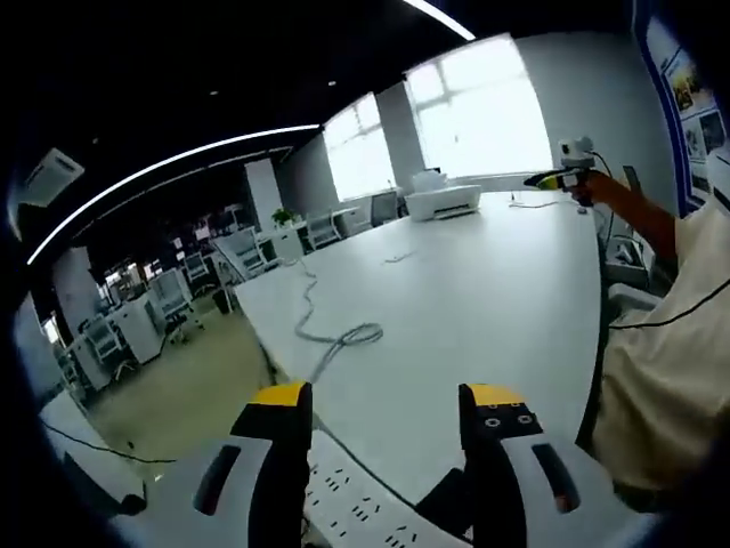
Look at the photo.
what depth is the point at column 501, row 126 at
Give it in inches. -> 83.0 in
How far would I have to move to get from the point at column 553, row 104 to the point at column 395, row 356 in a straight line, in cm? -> 289.6 cm
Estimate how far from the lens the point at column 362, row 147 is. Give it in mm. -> 3790 mm
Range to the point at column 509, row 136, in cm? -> 210.7 cm
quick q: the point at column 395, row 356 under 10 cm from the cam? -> no
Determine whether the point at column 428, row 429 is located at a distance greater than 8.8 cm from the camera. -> yes
